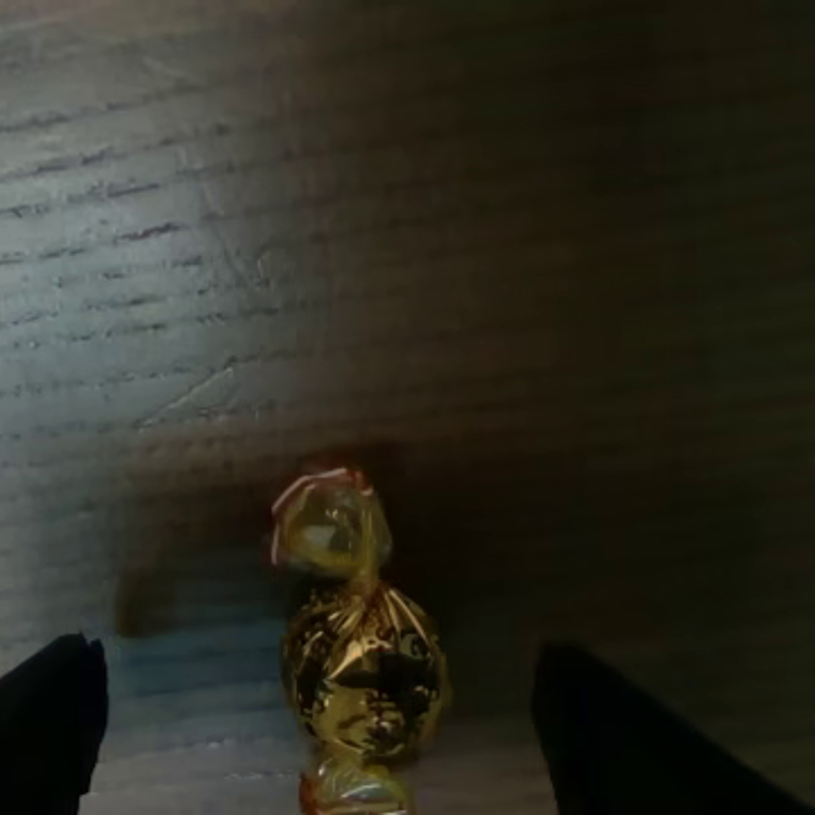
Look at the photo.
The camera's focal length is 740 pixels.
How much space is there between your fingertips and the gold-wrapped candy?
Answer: 0.8 centimetres
